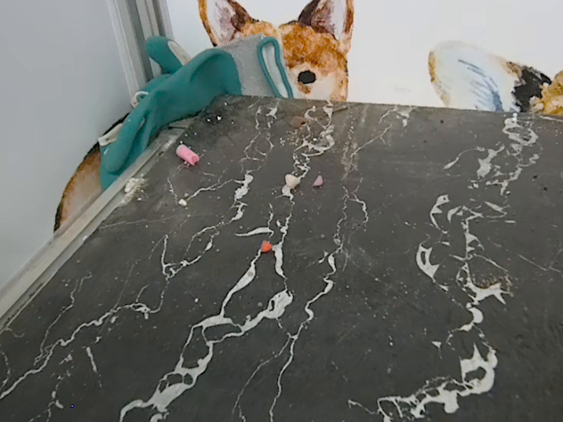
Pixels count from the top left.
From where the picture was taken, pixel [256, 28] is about 49.3 centimeters away.
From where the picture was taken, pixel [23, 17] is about 39.5 centimeters away.
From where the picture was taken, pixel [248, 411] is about 23.4 centimeters away.
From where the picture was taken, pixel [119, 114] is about 50.3 centimeters away.
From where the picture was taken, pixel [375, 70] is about 47.8 centimeters away.
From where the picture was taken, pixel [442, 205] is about 34.1 centimeters away.
